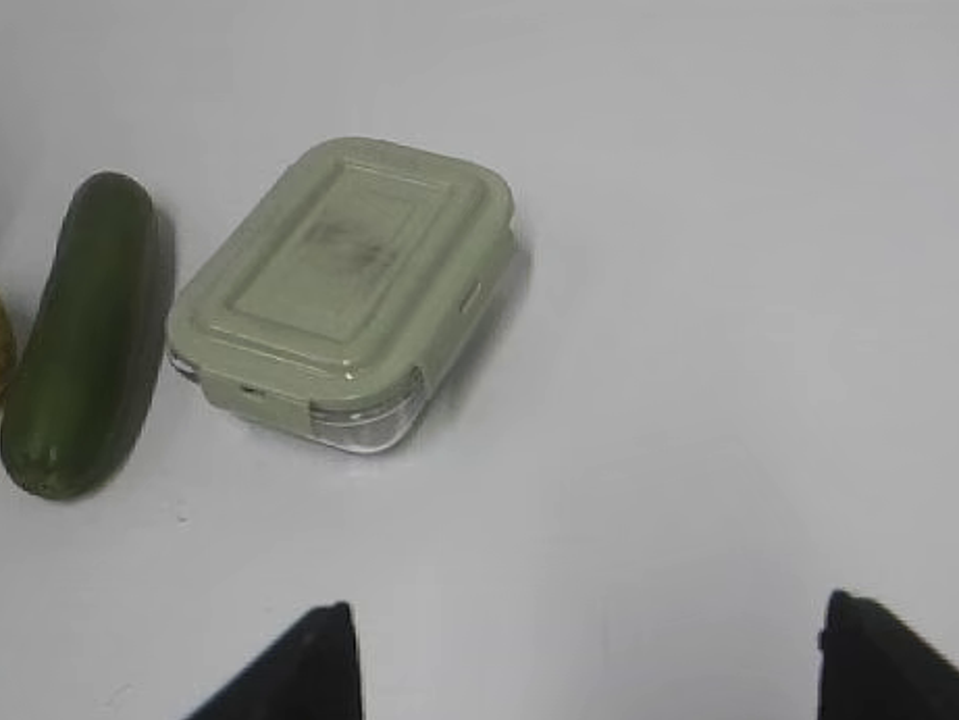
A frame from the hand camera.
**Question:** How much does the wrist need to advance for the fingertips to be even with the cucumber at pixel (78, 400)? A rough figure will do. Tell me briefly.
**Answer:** About 28 centimeters, forward only.

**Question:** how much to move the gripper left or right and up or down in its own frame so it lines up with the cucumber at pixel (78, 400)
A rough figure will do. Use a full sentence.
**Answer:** The gripper should go 20 centimeters to the left and 7 centimeters down.

